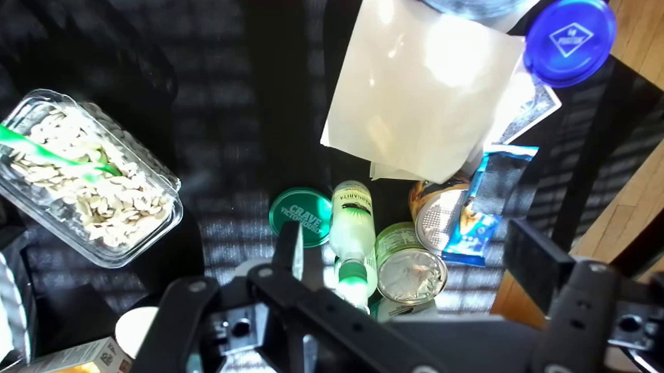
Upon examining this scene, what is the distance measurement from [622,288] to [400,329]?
70 millimetres

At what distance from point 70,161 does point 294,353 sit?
0.412 meters

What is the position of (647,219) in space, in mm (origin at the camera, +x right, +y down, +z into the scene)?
(1093, 105, 1331)

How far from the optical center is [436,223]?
1.379 ft

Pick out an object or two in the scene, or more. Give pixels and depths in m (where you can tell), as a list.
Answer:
- can (412, 274): 0.461 m
- green lid (302, 215)

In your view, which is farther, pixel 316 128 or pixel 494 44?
pixel 316 128

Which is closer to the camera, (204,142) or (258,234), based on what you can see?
(204,142)

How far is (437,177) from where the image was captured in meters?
0.424

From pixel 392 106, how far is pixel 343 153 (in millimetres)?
82

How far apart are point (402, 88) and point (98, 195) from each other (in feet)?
1.187

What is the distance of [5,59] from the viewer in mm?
418

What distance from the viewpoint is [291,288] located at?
0.106 meters

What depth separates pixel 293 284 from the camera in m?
0.109

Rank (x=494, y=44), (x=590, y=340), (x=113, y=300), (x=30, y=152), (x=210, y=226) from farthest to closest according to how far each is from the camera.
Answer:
(x=113, y=300), (x=210, y=226), (x=30, y=152), (x=494, y=44), (x=590, y=340)

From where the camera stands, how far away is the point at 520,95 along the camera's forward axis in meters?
0.406

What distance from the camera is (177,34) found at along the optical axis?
0.406 metres

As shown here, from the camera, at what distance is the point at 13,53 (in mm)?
415

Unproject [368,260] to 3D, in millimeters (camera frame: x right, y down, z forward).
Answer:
(32, 70, 372)
